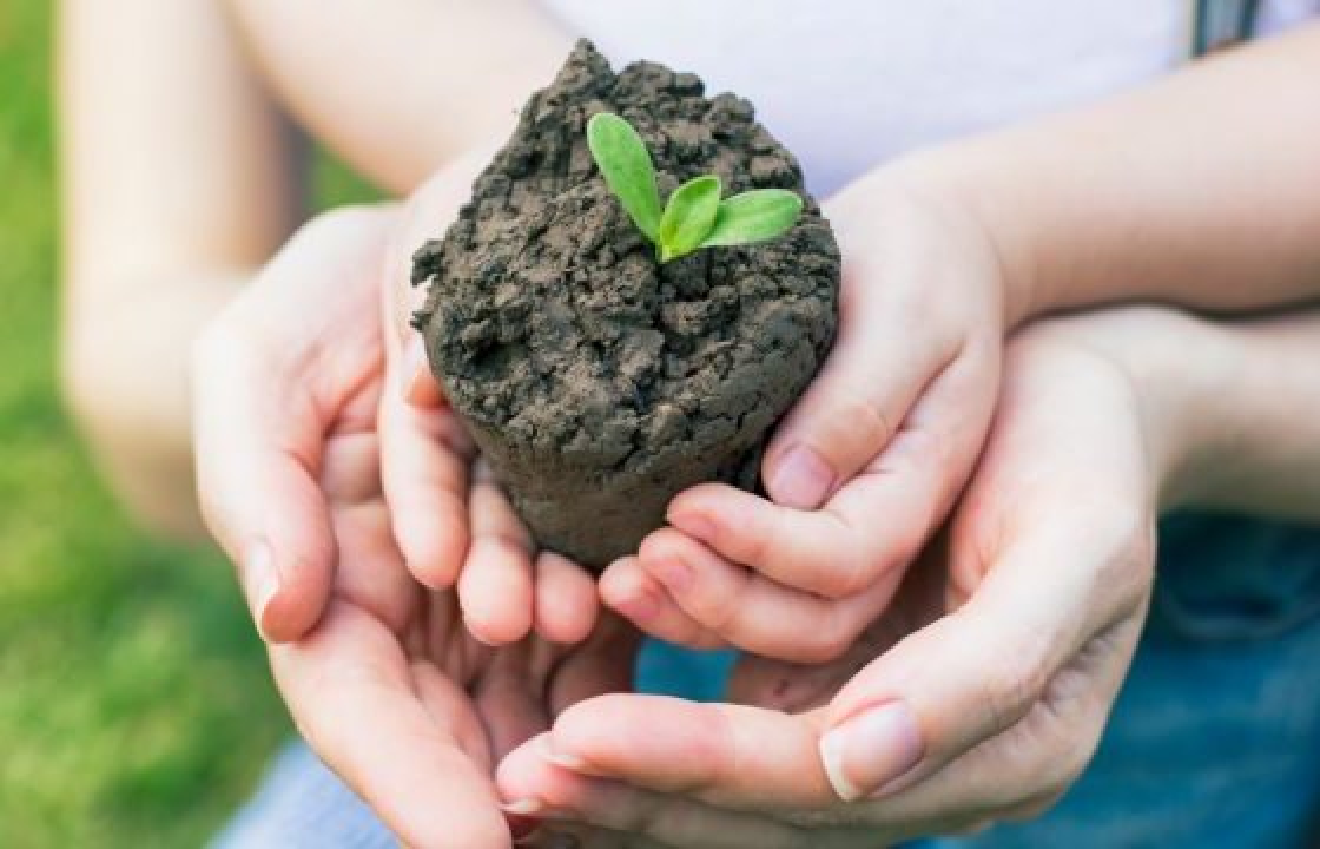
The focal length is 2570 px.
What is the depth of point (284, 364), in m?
0.466
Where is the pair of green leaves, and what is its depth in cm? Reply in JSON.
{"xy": [687, 201], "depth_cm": 40.6}
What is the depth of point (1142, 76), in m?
0.501
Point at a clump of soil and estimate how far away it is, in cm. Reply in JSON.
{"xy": [621, 319], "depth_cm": 41.1}
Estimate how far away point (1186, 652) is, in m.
0.508
